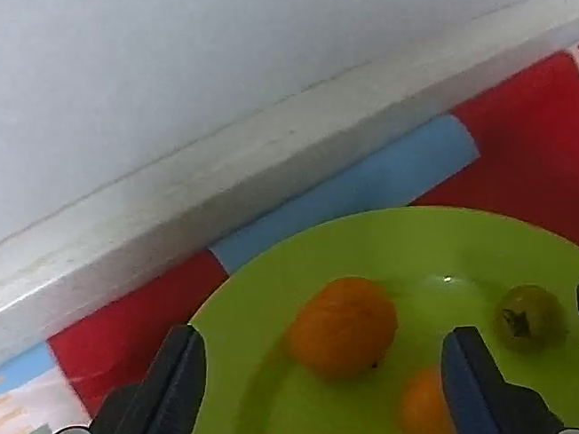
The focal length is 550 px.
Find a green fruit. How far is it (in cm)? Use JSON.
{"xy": [529, 311], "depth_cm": 20.4}
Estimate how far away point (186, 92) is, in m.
0.213
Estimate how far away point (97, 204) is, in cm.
21.3
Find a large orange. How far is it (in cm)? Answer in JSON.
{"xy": [341, 332], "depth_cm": 19.7}
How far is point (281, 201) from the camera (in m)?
0.261
